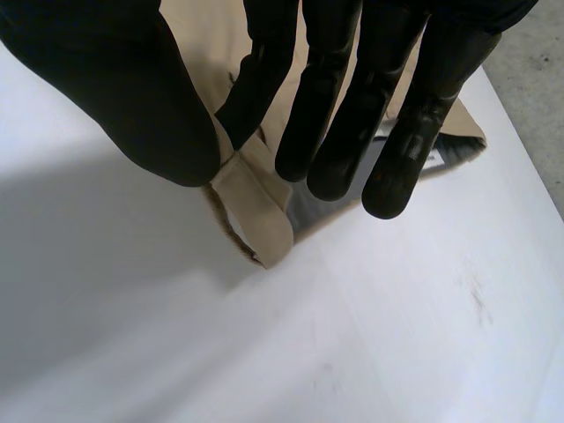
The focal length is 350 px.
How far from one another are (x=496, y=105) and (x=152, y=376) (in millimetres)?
635

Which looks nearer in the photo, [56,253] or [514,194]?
[56,253]

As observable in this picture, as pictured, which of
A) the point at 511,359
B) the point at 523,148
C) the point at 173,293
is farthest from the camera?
the point at 523,148

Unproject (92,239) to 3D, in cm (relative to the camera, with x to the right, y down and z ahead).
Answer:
(-8.2, 1.3, 15.2)

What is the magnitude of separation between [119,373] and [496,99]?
66.4 centimetres

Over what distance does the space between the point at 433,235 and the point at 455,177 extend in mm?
103

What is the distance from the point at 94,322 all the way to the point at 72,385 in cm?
2.4

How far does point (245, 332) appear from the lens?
179 millimetres

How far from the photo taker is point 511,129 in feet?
1.877

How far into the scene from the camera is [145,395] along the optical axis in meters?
0.145

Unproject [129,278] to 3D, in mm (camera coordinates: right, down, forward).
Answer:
(-67, 31, 155)

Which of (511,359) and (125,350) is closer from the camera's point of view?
(125,350)

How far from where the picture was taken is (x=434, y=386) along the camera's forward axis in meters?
0.248

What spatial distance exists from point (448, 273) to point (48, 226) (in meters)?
0.299

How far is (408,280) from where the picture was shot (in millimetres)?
269

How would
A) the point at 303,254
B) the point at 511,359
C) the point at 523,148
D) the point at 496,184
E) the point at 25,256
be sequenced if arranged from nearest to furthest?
1. the point at 25,256
2. the point at 303,254
3. the point at 511,359
4. the point at 496,184
5. the point at 523,148

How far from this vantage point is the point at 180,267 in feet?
0.557

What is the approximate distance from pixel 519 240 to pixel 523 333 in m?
0.127

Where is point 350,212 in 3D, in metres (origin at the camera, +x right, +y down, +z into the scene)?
(0.052, 0.003, 0.255)

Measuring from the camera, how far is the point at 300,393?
0.185 meters

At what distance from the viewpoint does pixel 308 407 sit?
0.186 m

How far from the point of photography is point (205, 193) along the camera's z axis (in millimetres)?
190

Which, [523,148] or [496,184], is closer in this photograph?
[496,184]
